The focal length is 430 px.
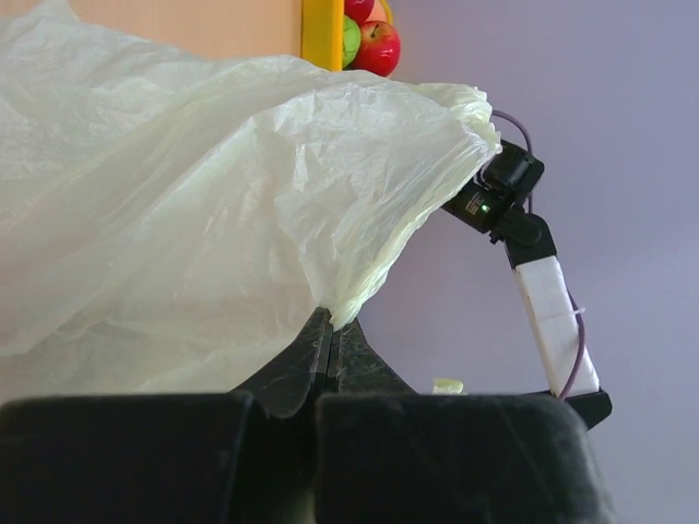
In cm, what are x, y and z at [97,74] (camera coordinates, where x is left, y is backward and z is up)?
(16.5, -27.3, 12.5)

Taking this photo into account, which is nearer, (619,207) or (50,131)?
(50,131)

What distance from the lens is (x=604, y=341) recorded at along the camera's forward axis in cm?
72.6

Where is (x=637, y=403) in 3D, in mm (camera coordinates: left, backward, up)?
(-486, -722, -231)

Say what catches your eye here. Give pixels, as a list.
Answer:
- bag (196, 218)

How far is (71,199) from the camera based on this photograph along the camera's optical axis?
25.1cm

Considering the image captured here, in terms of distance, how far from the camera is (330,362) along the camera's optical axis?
0.312 ft

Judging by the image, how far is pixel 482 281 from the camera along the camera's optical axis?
788mm

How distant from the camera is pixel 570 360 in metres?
0.538

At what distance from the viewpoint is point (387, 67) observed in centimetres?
64.3

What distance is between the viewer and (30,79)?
25.2 centimetres

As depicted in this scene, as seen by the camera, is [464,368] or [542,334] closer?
[542,334]

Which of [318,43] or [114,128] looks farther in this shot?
[318,43]

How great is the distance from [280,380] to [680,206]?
77.4 cm

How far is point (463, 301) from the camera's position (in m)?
0.809

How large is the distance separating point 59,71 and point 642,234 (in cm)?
76.8

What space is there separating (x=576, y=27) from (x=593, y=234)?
1.062 feet

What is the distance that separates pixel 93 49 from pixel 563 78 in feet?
2.167
